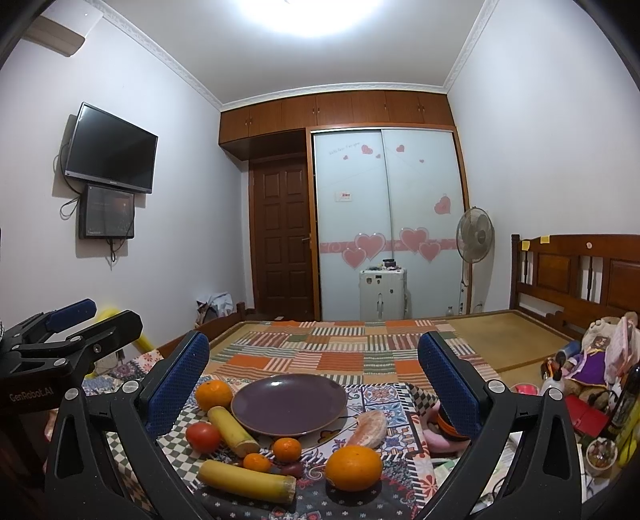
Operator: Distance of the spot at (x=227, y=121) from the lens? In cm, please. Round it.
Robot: 235 cm.
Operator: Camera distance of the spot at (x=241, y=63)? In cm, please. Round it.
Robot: 163 cm.
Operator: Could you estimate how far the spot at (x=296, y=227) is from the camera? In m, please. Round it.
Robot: 2.96 m.
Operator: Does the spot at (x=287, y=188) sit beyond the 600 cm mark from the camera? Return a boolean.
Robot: False
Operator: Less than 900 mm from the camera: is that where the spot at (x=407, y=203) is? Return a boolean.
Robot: False
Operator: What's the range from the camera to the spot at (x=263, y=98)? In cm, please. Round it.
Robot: 224 cm.
